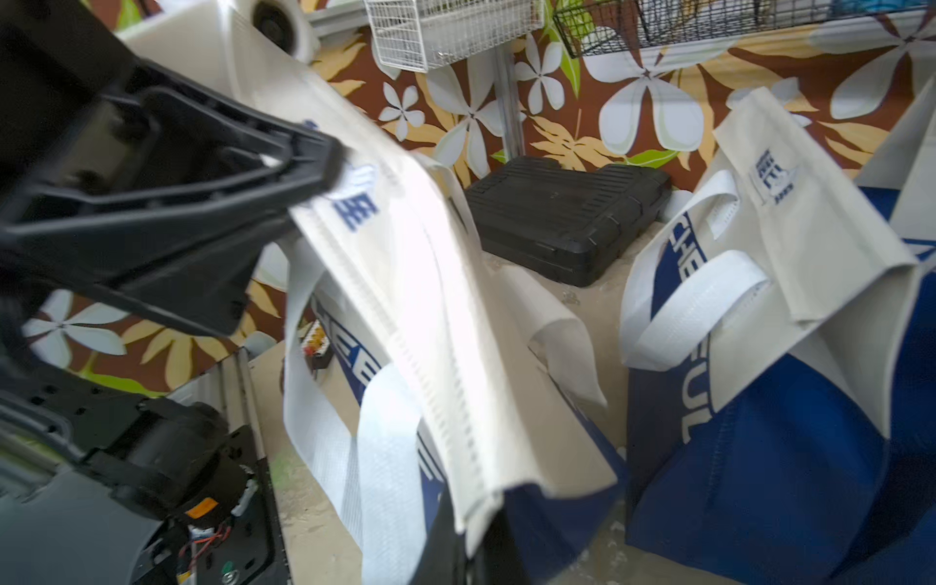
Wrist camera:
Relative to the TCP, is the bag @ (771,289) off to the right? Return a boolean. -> True
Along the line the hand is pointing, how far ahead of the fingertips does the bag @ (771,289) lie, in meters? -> 0.062 meters
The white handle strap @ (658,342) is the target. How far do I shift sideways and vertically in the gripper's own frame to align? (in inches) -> Right 4.5 inches, down 1.0 inches
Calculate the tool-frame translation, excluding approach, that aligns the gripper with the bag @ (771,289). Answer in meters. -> Right 0.127 meters, up 0.027 meters
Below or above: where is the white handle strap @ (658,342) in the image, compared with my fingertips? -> Above
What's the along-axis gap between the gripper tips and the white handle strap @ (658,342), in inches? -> 4.0 inches
